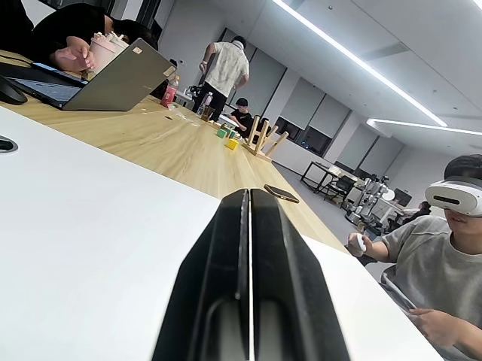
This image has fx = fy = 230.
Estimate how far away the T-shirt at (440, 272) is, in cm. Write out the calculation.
Actual span ≈ 22.4 cm
Endpoints: (413, 302), (460, 252)
Apparent span = √((460 − 413)² + (302 − 252)²) = 69 px
Distance = focal length × actual span / apparent span = 230 × 22.4 / 69 = 74.7 cm
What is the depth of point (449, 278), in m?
0.723
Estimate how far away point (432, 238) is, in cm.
81.0
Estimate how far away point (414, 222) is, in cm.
90.9
